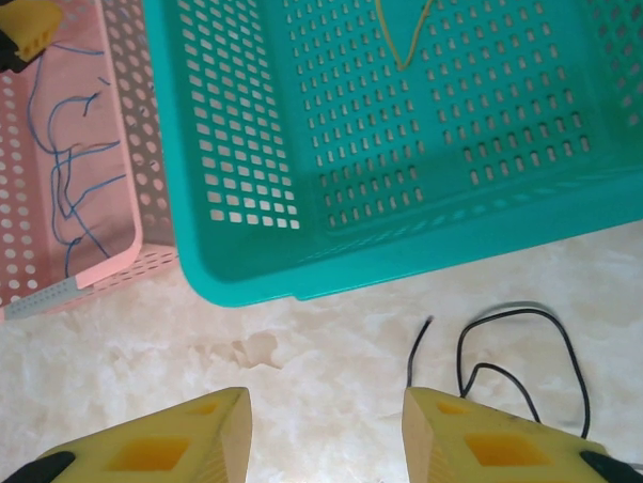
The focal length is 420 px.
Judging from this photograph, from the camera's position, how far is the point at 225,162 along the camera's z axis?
25.1 centimetres

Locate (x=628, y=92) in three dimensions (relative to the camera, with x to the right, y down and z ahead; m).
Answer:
(0.161, -0.078, 0.218)

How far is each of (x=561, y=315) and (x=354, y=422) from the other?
0.481 feet

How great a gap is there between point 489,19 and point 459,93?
0.050m

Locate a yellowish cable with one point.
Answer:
(413, 45)

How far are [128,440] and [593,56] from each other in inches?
11.30

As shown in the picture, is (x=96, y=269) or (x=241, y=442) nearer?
(x=241, y=442)

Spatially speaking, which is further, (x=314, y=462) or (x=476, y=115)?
(x=314, y=462)

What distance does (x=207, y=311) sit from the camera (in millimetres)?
337

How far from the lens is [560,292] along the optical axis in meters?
0.239

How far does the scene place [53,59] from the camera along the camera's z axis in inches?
17.46

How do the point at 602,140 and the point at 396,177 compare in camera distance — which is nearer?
the point at 602,140

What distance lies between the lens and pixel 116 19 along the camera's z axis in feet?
1.028

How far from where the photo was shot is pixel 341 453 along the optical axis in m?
0.281

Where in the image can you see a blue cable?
[66, 181]

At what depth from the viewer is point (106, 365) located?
0.375 m

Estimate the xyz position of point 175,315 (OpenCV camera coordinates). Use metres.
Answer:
(-0.122, 0.062, 0.349)

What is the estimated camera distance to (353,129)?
298 millimetres

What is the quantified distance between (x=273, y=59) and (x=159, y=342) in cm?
24.8
